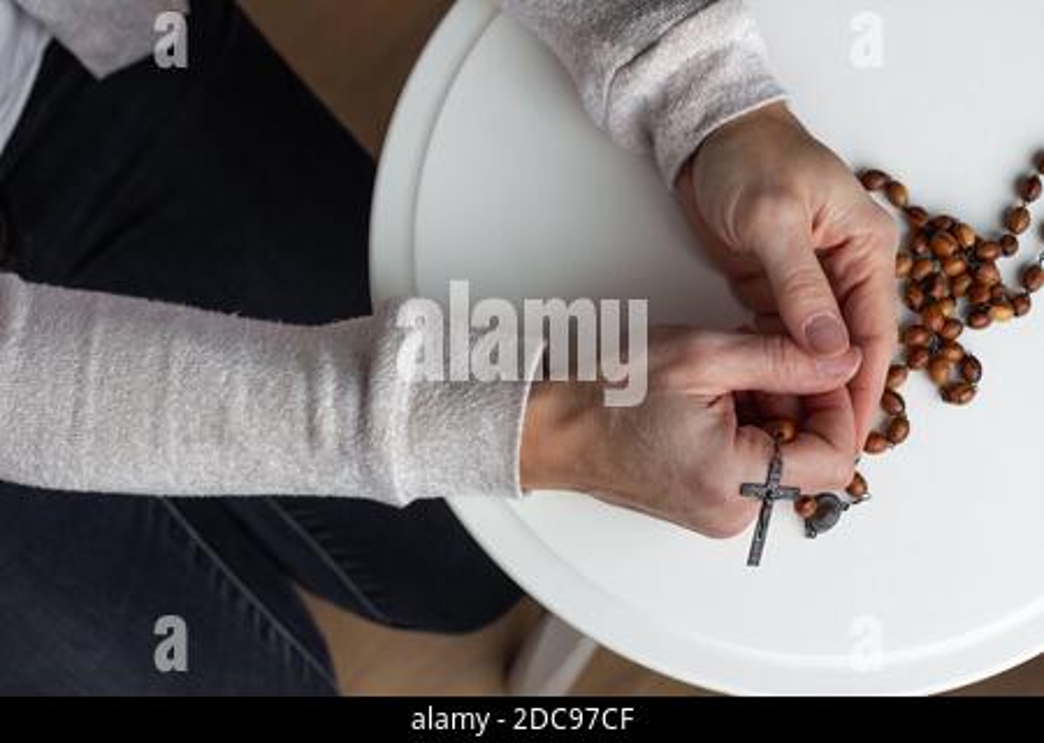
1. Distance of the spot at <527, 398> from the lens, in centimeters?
67.1 cm
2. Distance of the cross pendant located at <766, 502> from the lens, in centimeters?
67.3 cm
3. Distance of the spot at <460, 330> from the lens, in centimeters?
68.1 cm
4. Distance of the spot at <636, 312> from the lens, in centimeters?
70.7 cm
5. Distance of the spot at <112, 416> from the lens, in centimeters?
67.1 cm
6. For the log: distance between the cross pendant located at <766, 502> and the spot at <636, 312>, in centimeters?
9.3 cm
